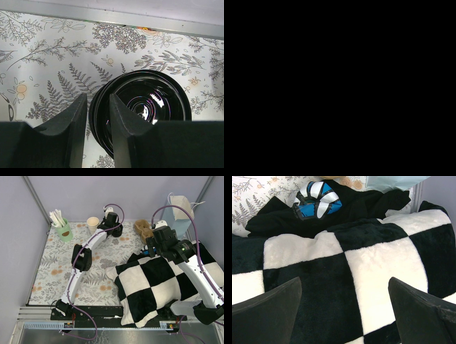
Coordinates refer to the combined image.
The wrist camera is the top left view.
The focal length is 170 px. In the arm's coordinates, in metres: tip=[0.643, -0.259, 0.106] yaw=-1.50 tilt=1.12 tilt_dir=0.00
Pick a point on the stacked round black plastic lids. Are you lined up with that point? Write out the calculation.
Stacked round black plastic lids: at (147, 108)
Going straight down, the gripper lands at: (98, 95)
Offset right in the picture: about 0.048 m
Offset up in the picture: about -0.010 m
Picture right, in the arm's axes = (cos(yaw), sin(yaw)) = (cos(-1.50), sin(-1.50)) = (0.071, -0.997)
Picture up, in the arm's axes = (-sin(yaw), cos(yaw)) = (0.997, 0.071)
Move = offset right * picture right + offset up * picture up = 0.048 * (0.071, -0.997) + (-0.010) * (0.997, 0.071) = (-0.007, -0.049) m
Target = tip + move = (0.643, -0.259) + (-0.007, -0.049) = (0.636, -0.308) m
Length of the move = sqrt((-0.007)^2 + (-0.049)^2) = 0.049 m
Lined up (within 0.02 m)? 0.049 >= 0.02, so no
